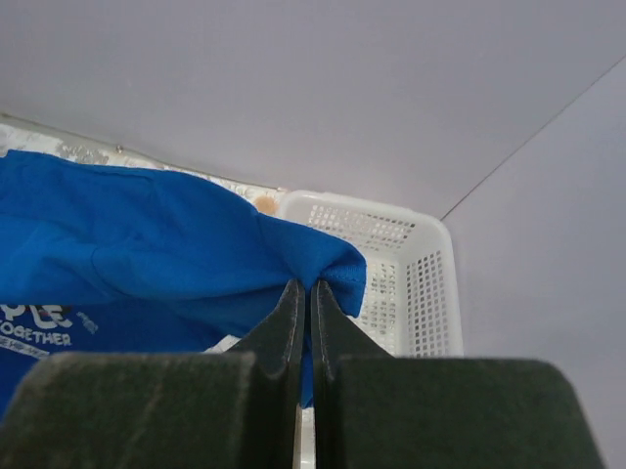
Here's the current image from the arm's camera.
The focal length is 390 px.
Operator: camera distance: point [580, 141] less than point [248, 295]? (Y/N)
Robot: N.
Operator: How much distance separates the camera from point [529, 232] (millimeters)? Roughly is fine.
Robot: Around 457 mm.
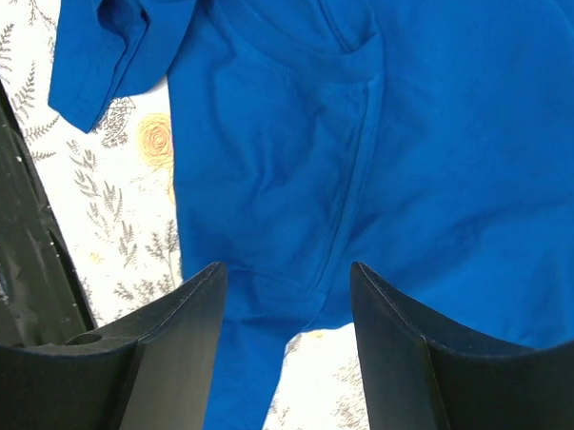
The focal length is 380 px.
Operator: camera distance: point [261, 118] less than point [390, 343]? (Y/N)
Robot: N.
Operator: How much distance separates the camera from point [229, 56] (millimeters)? Roughly is fine.
Robot: Around 238 mm.
